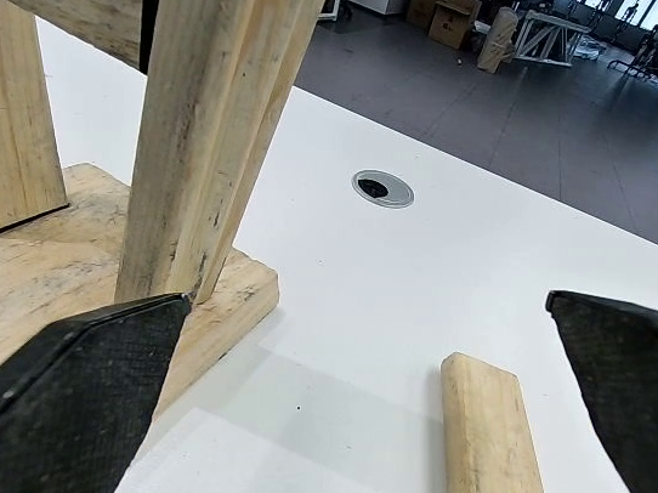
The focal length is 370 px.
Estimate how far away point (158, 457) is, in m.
0.14
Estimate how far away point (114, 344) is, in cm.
6.8
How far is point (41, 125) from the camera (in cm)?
16.3
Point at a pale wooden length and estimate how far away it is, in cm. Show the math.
Pixel: (495, 453)
Opposite edges: (444, 453), (533, 449)
Size in the image = √((533 − 444)² + (453 − 449)²) = 89 px
True size ≈ 3.8 cm
Distance from the camera = focal length × true size ÷ size in the image = 370 × 3.8 ÷ 89 = 15.8 cm
